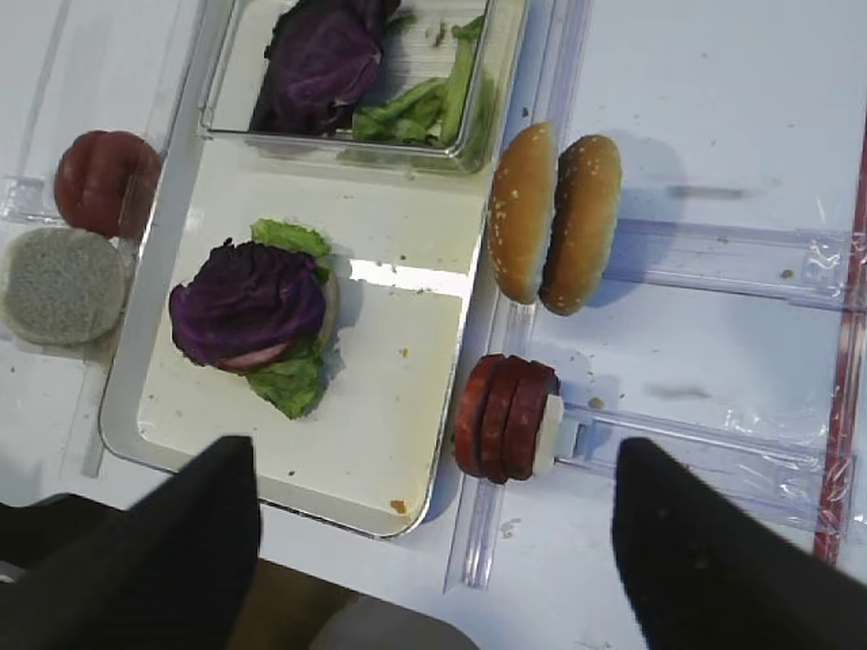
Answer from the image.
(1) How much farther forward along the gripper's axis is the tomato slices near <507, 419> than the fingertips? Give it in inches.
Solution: 7 in.
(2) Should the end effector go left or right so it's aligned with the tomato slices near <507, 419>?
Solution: Right.
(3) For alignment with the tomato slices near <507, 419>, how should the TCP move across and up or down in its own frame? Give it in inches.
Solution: 1 in to the right; 4 in down.
